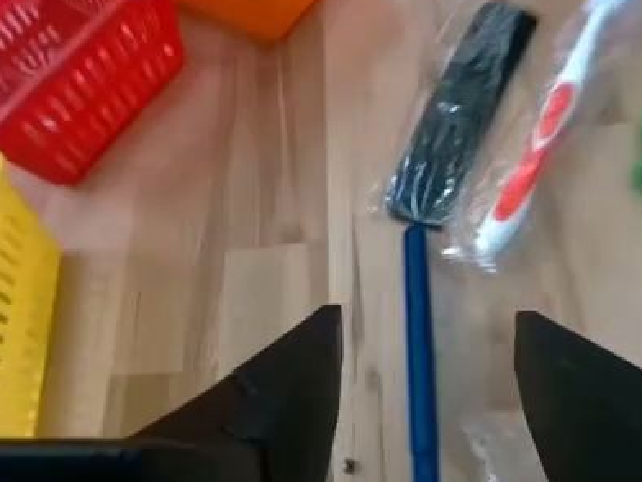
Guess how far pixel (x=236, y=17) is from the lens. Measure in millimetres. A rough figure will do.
330 mm
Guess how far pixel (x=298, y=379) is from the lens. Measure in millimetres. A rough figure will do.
74 mm
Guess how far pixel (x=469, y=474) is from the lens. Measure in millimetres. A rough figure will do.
197 mm
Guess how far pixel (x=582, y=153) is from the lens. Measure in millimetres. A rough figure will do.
255 mm
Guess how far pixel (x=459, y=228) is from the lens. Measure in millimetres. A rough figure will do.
248 mm
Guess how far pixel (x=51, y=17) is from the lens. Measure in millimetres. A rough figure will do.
372 mm
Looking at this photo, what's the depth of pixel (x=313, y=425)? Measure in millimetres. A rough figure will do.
81 mm
